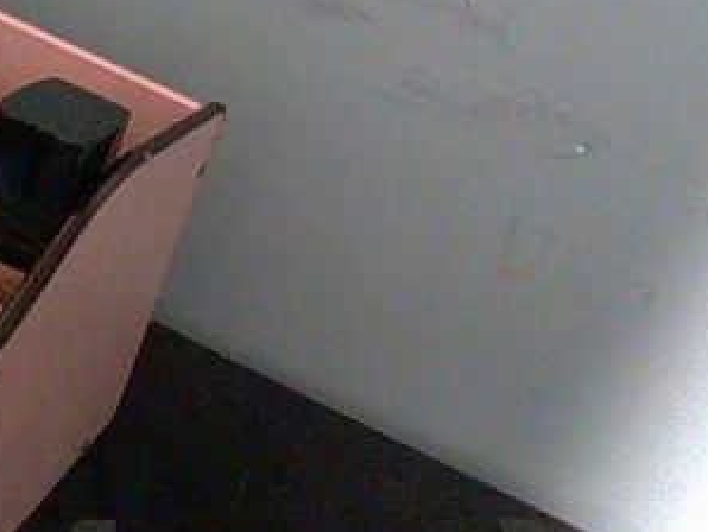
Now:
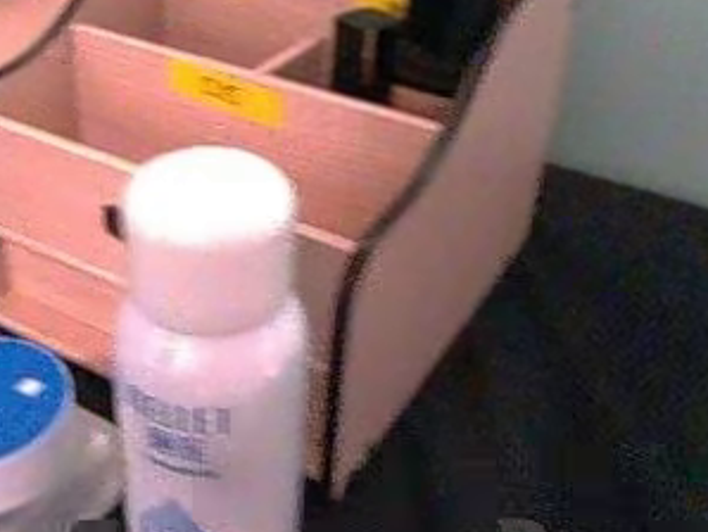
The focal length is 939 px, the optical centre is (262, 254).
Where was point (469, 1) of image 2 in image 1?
[64, 162]
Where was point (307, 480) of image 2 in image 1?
out of view
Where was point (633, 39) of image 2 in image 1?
[261, 207]
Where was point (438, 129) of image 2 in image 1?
out of view
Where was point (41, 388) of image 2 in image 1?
out of view
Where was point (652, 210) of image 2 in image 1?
[255, 394]
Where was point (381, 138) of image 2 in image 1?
out of view
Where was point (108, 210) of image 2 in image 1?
out of view
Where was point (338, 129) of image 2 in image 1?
out of view
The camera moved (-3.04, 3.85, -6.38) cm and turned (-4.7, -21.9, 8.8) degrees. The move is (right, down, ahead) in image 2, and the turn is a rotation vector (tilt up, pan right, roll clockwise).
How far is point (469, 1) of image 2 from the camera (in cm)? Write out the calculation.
Match in image 1: (64, 162)
Lens distortion: small
Corrected for the turn = (64, 162) rotated by (4.7, 21.9, -8.8) degrees = (408, 88)
Parallax in y = 88 - 1 = 87 px
Pixels from centre = 88 - 254 = -166 px
Depth = (focal length × move down - pixels from centre × move ahead) / parallax = (939 × 3.85 - (-166) × (-6.38)) / 87 = (3615.15 - 1059.08) / 87 = 2556.07 / 87 = 29.4 cm
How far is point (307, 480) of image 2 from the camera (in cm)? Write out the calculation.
Match in image 1: out of view, so can't triangulate
Estimated depth ≈ 31.7 cm
